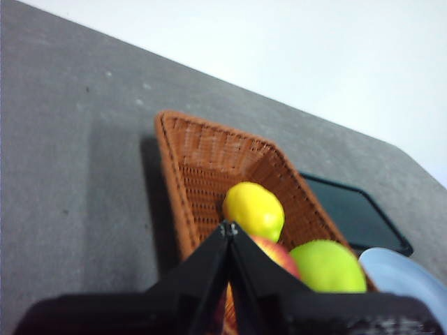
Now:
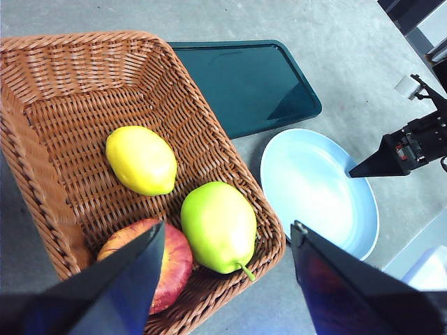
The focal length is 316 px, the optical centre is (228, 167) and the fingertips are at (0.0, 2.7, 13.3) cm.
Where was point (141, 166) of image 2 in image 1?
[256, 207]
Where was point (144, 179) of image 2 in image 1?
[257, 218]
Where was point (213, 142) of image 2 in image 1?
[315, 219]
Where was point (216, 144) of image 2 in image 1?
[318, 221]
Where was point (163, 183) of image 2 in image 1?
[271, 228]
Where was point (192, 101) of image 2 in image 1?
[297, 187]
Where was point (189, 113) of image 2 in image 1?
[293, 197]
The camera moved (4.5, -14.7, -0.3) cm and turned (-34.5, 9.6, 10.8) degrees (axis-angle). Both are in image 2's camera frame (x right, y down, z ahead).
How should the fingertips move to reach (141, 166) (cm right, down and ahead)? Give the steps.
Same point in image 1: (256, 207)
Lens distortion: small
Corrected for the turn = (256, 207) rotated by (34.5, -9.6, -10.8) degrees = (190, 3)
Shift in y = 3 − 166 = -163 px
Pixels from centre = 3 − 167 = -164 px
Depth = (focal length × move down − pixels from centre × move ahead) ÷ shift = (316 × (-14.7) − (-164) × (-0.3)) ÷ (-163) = (-4645.2 − 49.2) ÷ (-163) = -4694.4 ÷ (-163) = 28.8 cm
Right of the camera = (x − centre x) × depth ÷ focal length = (141 − 228) × 28.8 ÷ 316 = -7.9 cm
Down from the camera = (y − centre y) × depth ÷ focal length = (166 − 167) × 28.8 ÷ 316 = -0.1 cm
Offset = (right, down, depth) − fingertips = (-7.9, -0.1, 28.8) − (0.0, 2.7, 13.3) = (-7.9, -2.8, 15.5) cm
Between the fingers? no
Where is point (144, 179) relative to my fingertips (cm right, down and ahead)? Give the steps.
Same point in image 1: (257, 218)
Lens distortion: small
Corrected for the turn = (257, 218) rotated by (34.5, -9.6, -10.8) degrees = (193, 16)
Shift in y = 16 − 179 = -163 px
Pixels from centre = 16 − 167 = -151 px
Depth = (focal length × move down − pixels from centre × move ahead) ÷ shift = (316 × (-14.7) − (-151) × (-0.3)) ÷ (-163) = (-4645.2 − 45.3) ÷ (-163) = -4690.5 ÷ (-163) = 28.8 cm
Right of the camera = (x − centre x) × depth ÷ focal length = (144 − 228) × 28.8 ÷ 316 = -7.7 cm
Down from the camera = (y − centre y) × depth ÷ focal length = (179 − 167) × 28.8 ÷ 316 = 1.1 cm
Offset = (right, down, depth) − fingertips = (-7.7, 1.1, 28.8) − (0.0, 2.7, 13.3) = (-7.7, -1.6, 15.5) cm
Between the fingers? no
